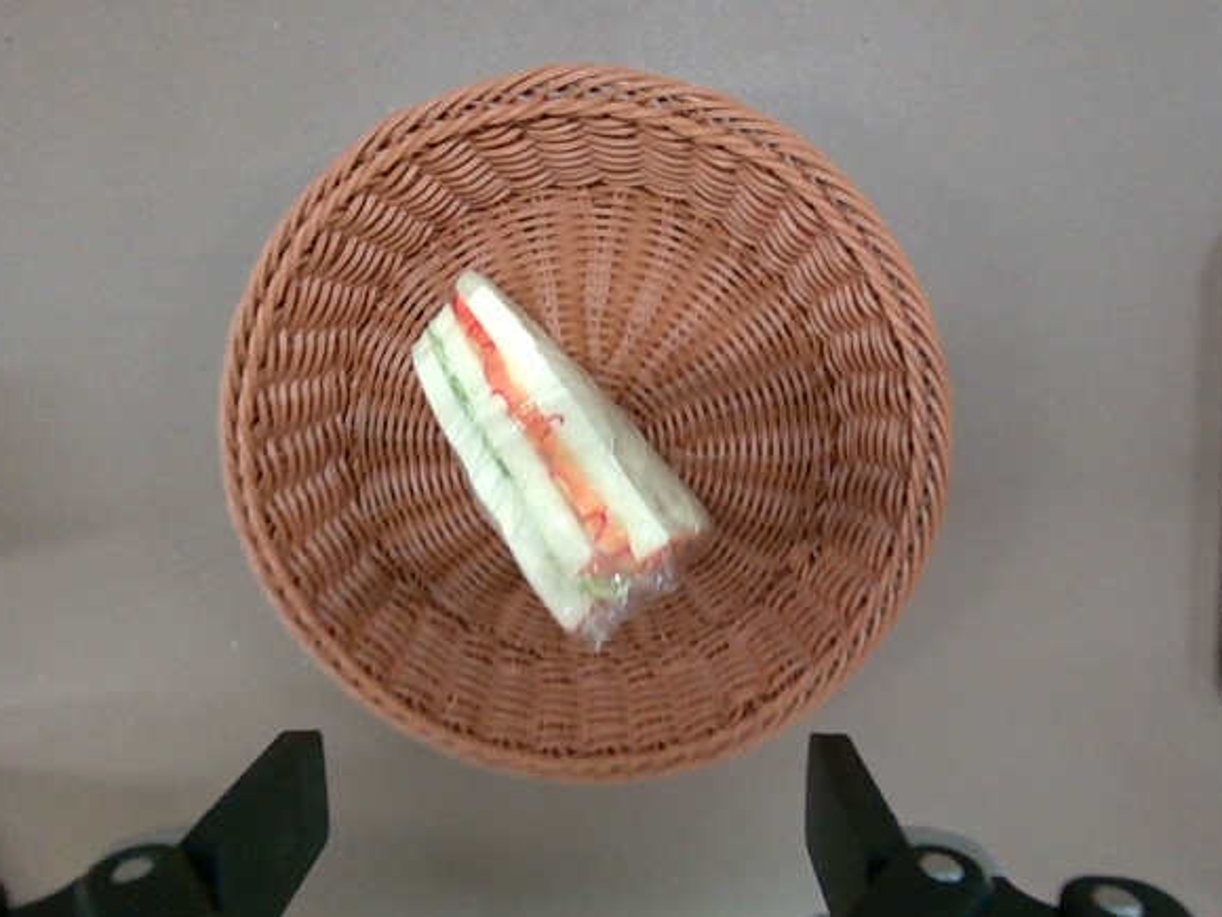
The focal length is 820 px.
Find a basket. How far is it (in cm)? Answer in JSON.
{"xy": [797, 388], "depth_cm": 35.9}
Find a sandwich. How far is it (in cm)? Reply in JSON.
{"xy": [553, 454], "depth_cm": 27.7}
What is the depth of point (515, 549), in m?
0.28
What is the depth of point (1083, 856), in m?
0.44
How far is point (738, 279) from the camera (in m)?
0.35
